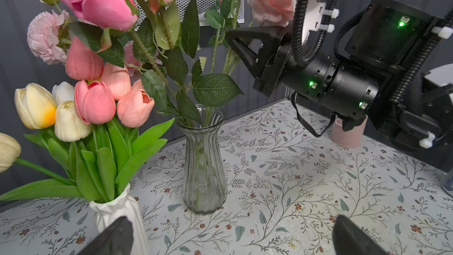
Does the right side of the frame lie nearer to the white vase than the left side does?
no
Swiping the white vase toward the gripper: right or left, from the camera's view?
right
